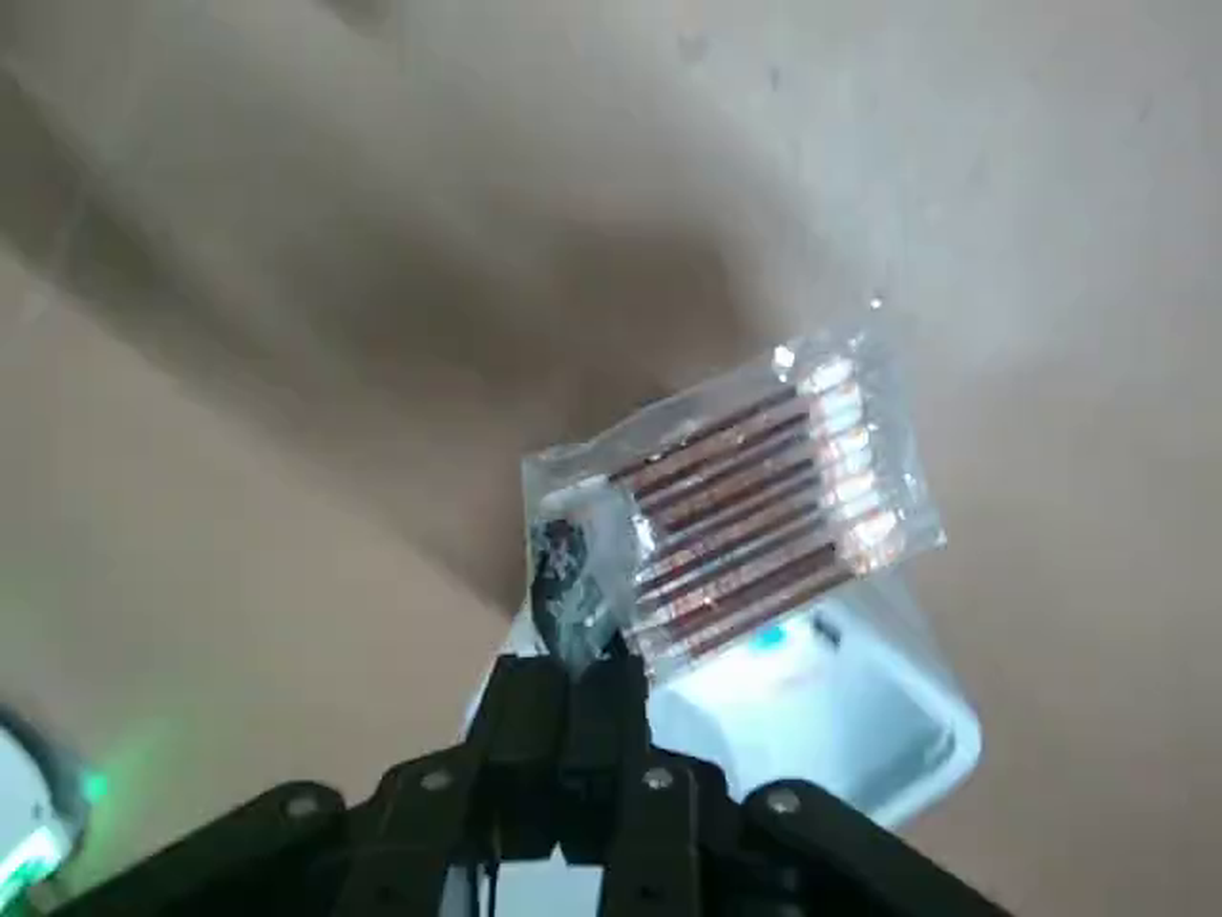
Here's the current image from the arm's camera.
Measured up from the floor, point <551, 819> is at two hundred fifty-four millimetres.
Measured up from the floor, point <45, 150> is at zero millimetres.
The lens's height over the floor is three hundred thirty-three millimetres.
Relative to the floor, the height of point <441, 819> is two hundred seventy millimetres.
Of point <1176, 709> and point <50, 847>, point <50, 847> is higher.
